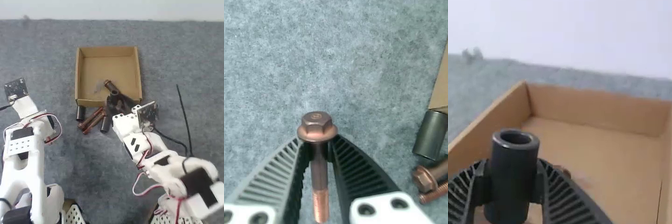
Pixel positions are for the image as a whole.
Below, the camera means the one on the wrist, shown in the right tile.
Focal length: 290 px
- Would you say the dark sleeve at 510,187 sits under 5 centimetres away from the camera?
- No
- Work out how far the dark sleeve at 510,187 is from the surface at 454,62. Round it.
- That's roughly 39 centimetres.
- From where this photo was taken, how far away is the surface at 481,103? Round it.
- It's about 35 centimetres away.
